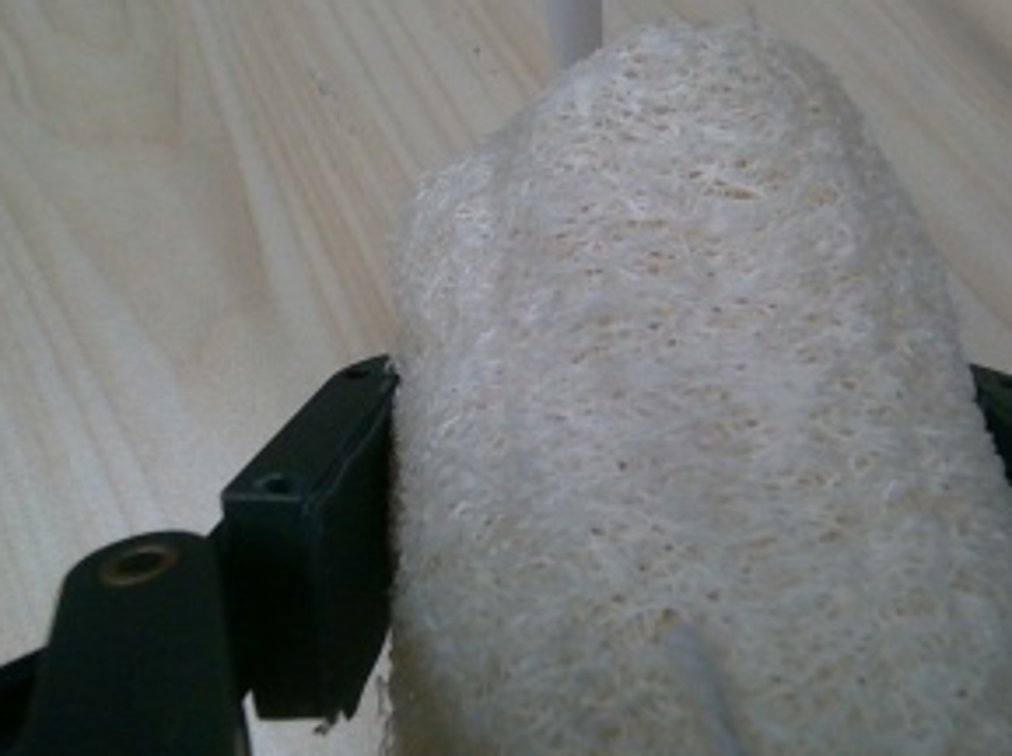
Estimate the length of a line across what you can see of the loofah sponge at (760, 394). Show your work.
Physical size ≈ 5.8 cm
Opposite edges: (402, 393), (973, 396)
Apparent size = √((973 - 402)² + (396 - 393)²) = 571 px
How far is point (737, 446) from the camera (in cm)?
6.4
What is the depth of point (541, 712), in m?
0.055
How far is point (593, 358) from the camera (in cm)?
6.9
